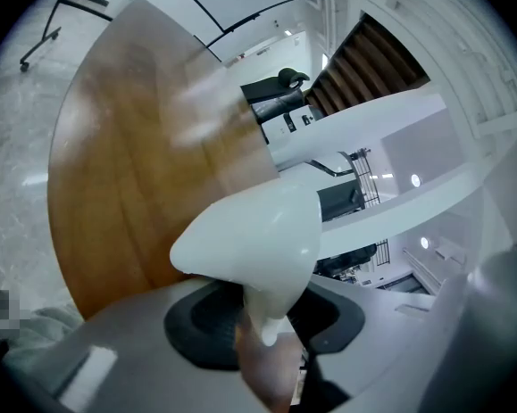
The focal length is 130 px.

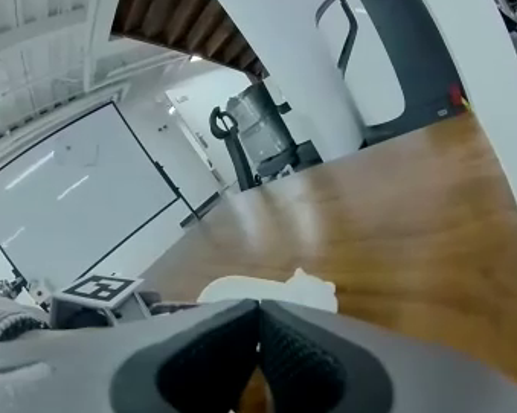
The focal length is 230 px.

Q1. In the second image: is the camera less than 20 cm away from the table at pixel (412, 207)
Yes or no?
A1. no

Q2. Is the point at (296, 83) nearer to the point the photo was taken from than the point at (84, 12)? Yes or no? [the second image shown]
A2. yes

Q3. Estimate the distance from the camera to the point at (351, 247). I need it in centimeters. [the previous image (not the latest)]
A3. That's 84.9 cm.

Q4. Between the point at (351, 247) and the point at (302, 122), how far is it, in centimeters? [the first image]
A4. Looks like 167.8 cm.

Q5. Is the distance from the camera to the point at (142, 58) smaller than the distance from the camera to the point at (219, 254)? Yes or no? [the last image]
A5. no

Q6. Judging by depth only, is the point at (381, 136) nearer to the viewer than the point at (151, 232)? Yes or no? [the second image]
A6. yes

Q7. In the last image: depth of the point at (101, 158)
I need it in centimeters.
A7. About 116.9 cm from the camera.

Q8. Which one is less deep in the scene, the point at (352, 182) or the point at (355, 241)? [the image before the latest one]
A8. Should be the point at (355, 241).

